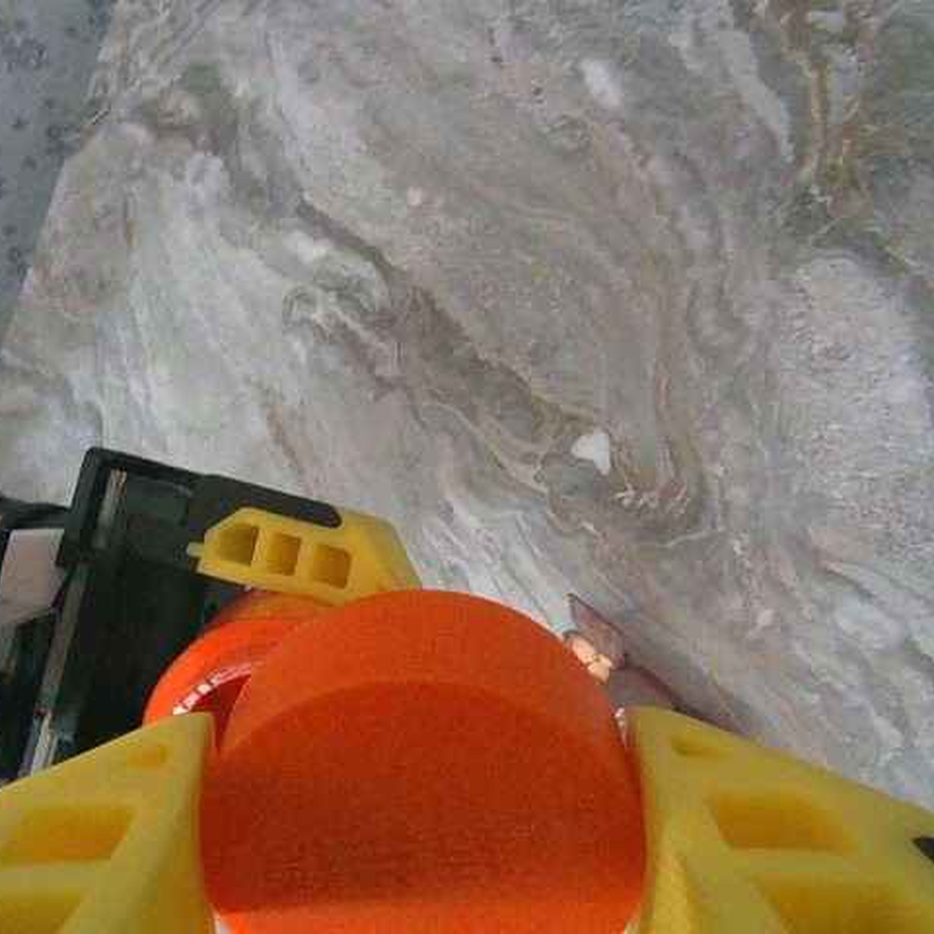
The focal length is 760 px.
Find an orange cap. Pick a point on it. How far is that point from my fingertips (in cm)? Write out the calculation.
Where the fingertips would meet: pixel (417, 755), depth ≈ 9.3 cm
Orange cap: pixel (429, 781), depth ≈ 8.1 cm
Forward = object depth − fingertip depth = 8.1 − 9.3 = -1.2 cm
Right of the fingertips ≈ 0.1 cm
Down from the fingertips ≈ -0.2 cm
Distance = √(forward² + right² + down²) = √((-1.2)² + 0.1² + (-0.2)²) = 1.2 cm
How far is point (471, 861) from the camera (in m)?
0.08
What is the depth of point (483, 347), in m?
0.40
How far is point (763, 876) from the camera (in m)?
0.06
